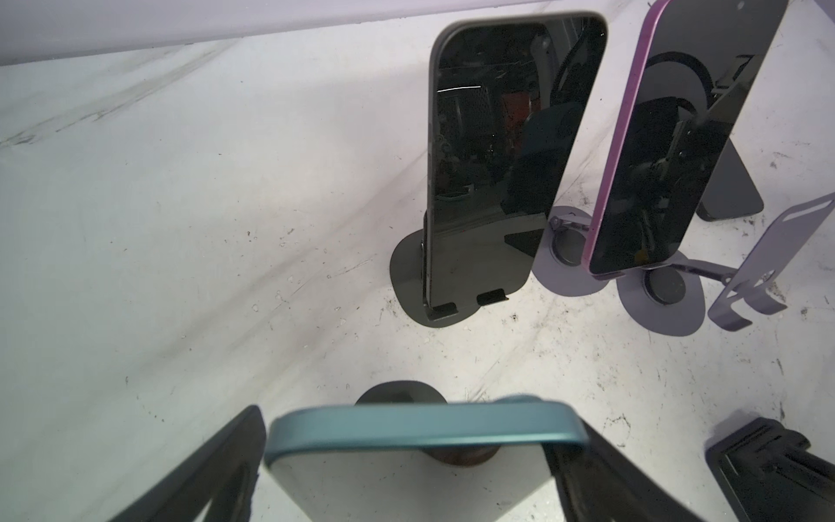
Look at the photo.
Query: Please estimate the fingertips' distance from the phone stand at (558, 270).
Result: 221 mm
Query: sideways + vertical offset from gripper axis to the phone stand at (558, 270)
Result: 137 mm right and 42 mm down
